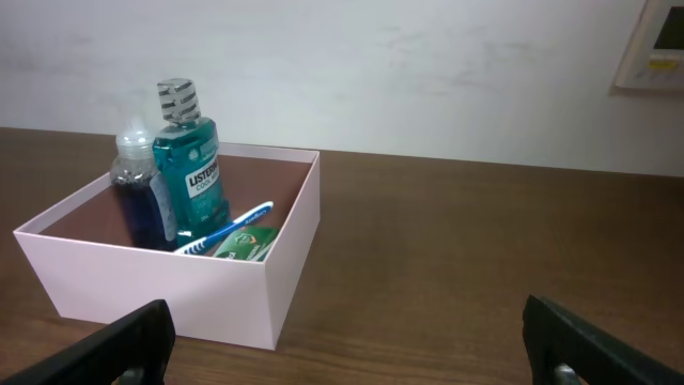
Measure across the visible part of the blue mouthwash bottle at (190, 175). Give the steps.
Real size ≈ 15.7 cm
Edge pixels: (175, 79), (200, 237)
Apparent size = √((200 − 175)² + (237 − 79)²) = 160 px
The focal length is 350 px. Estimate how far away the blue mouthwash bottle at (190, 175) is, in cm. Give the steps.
Depth = focal length × real size ÷ apparent size = 350 × 15.7 ÷ 160 = 34.3 cm
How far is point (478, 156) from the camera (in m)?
0.631
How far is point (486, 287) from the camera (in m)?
0.344
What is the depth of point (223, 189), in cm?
43.1
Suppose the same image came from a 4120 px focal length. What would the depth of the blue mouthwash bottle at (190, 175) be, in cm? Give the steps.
Depth = focal length × real size ÷ apparent size = 4120 × 15.7 ÷ 160 = 404.3 cm
